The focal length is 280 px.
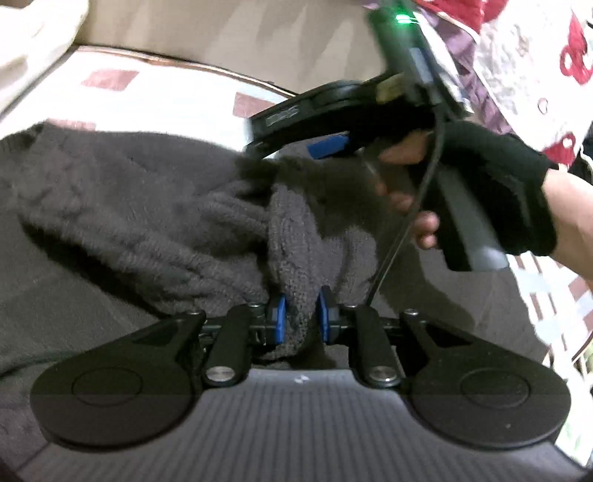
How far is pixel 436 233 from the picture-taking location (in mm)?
180

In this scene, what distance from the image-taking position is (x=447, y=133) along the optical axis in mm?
152

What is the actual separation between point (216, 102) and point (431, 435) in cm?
35.7

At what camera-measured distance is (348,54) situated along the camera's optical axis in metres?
0.356

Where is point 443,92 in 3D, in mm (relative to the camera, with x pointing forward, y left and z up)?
(141, -94, 90)

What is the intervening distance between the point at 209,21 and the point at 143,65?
0.114 metres

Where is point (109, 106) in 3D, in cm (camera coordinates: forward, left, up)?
(22.7, 20.4, 13.8)

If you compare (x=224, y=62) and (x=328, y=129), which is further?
(x=224, y=62)

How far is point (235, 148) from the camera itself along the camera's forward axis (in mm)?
271

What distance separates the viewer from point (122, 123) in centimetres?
22.2

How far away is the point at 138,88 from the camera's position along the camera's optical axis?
26.3 centimetres

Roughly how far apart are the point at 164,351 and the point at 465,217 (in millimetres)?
185

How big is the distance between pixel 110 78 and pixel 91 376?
362mm

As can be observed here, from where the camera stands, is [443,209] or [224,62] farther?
[224,62]

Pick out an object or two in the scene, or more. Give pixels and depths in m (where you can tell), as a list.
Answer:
- checked blanket (178, 100): 0.279 m
- dark grey knitted sweater (148, 223)
- purple frill (483, 98): 0.380 m

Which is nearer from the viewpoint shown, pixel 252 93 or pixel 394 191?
pixel 394 191

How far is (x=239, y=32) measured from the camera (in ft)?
1.050

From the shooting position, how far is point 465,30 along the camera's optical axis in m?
0.253
